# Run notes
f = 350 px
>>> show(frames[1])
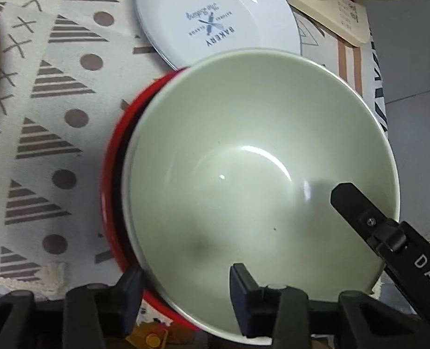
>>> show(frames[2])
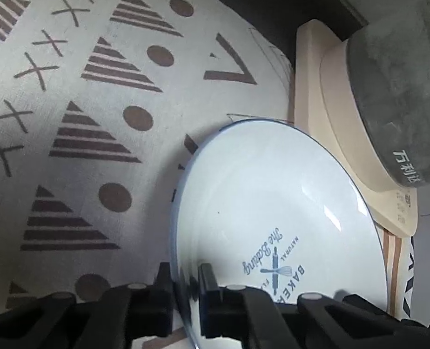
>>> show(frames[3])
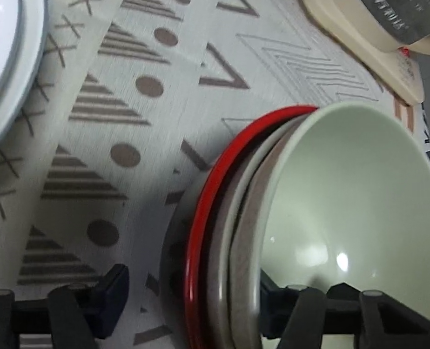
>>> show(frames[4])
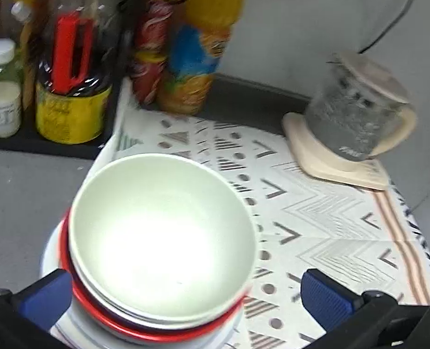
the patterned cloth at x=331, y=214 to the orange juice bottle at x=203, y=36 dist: 339 mm
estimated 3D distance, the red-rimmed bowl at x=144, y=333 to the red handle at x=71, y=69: 288 mm
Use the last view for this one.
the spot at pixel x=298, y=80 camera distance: 673 mm
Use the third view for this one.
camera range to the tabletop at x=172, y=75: 215 mm
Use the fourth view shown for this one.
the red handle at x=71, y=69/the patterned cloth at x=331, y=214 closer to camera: the red handle
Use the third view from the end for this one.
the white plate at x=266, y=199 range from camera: 202 mm
